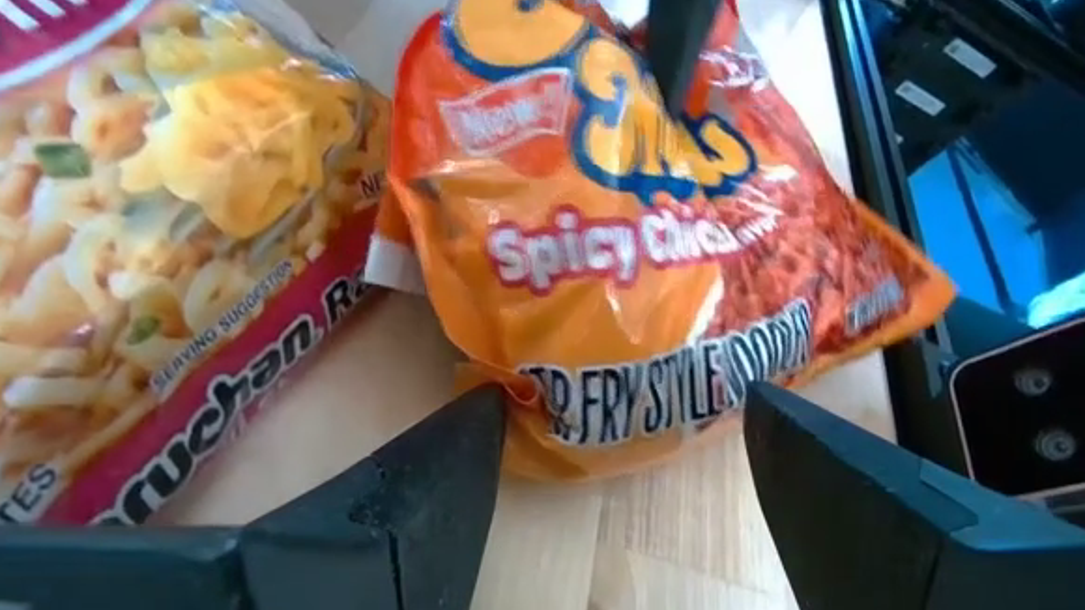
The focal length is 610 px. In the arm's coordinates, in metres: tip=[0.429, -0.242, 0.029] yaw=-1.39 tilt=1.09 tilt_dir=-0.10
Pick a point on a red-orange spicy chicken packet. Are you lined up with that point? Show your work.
Red-orange spicy chicken packet: at (661, 266)
Where the gripper would land if lowered vertically: (620, 404)
Offset right in the image ≈ -0.001 m
Offset up in the image ≈ 0.018 m
Image right, in the arm's axes = (cos(yaw), sin(yaw)) = (cos(-1.39), sin(-1.39)) = (0.180, -0.984)
Image up, in the arm's axes = (-sin(yaw), cos(yaw)) = (0.984, 0.180)
Move = offset right · image right + offset up · image up = -0.001 · (0.180, -0.984) + 0.018 · (0.984, 0.180) = (0.018, 0.004) m
Goal = tip + move = (0.429, -0.242) + (0.018, 0.004) = (0.447, -0.238) m
Length of the move = √(0.018² + 0.004²) = 0.018 m
Lined up (within 0.02 m)? 0.018 < 0.02, so yes
